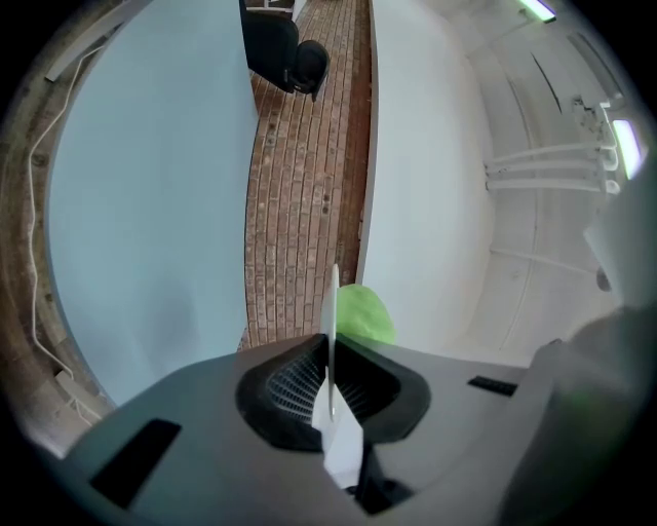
Q1. Tell which is farther away: the spot at pixel (x=443, y=331) or the spot at pixel (x=314, y=325).
A1. the spot at pixel (x=443, y=331)

Q2. Tell me how far into the scene the spot at pixel (x=377, y=252) sits, measured from the camera.
A2. about 83.2cm

Q3. Depth to the spot at pixel (x=205, y=211), please.
A3. about 35.7cm

Q4. Is the spot at pixel (x=397, y=299) less than 43cm from the camera? True or false?
A4. false

Q5. how far away is the spot at pixel (x=427, y=167) from the camera in this shot
A5. about 80.9cm

Q6. I need the actual distance from the spot at pixel (x=443, y=331) to the spot at pixel (x=322, y=242), not the on-screen one.
A6. about 146.9cm

